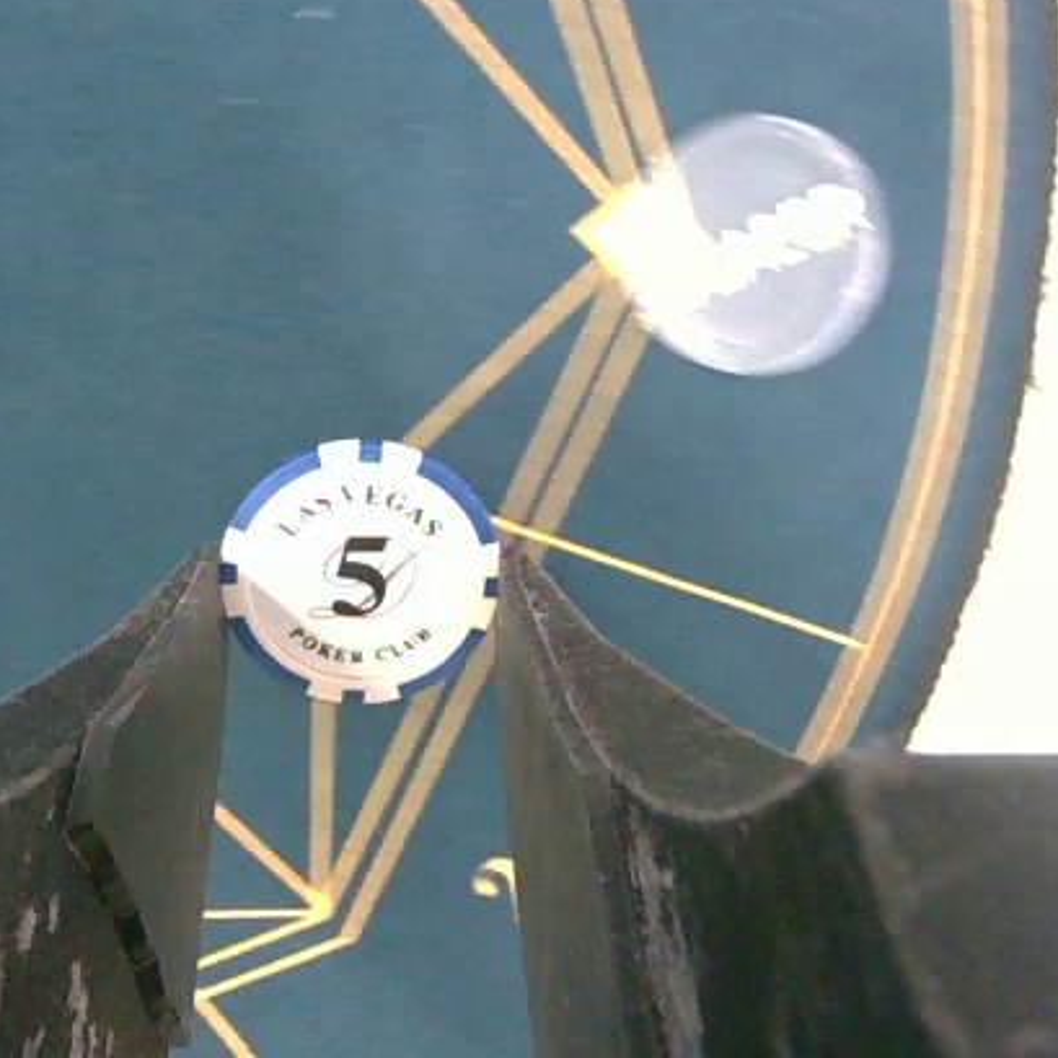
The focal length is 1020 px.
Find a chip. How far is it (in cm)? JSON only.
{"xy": [360, 554], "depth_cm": 13.9}
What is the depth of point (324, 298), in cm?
19.9
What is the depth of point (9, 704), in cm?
9.1
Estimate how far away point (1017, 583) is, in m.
0.222
